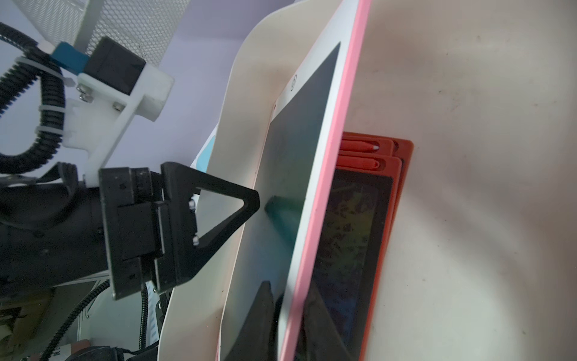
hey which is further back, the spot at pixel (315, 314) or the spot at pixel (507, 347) spot at pixel (507, 347)
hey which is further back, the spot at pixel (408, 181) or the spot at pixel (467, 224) spot at pixel (408, 181)
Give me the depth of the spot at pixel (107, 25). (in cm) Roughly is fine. 14
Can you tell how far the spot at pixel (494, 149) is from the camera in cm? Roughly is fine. 14
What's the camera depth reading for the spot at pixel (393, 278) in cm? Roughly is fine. 16
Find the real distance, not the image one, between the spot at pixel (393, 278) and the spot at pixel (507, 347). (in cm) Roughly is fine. 6
